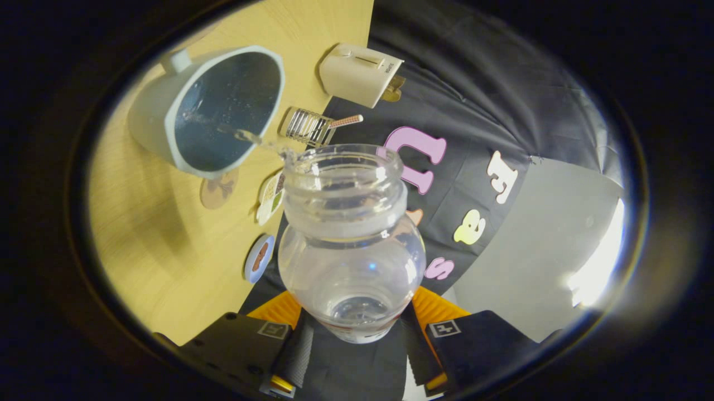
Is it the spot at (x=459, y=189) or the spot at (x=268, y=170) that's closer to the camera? the spot at (x=268, y=170)
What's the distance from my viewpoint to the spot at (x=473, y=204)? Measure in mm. approximately 976 millimeters
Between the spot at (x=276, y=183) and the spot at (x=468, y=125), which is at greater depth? the spot at (x=468, y=125)
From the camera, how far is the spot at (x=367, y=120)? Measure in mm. approximately 779 millimeters
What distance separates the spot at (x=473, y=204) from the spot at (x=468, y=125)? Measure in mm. approximately 545 millimeters
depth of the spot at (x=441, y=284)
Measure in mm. approximately 1174 millimeters
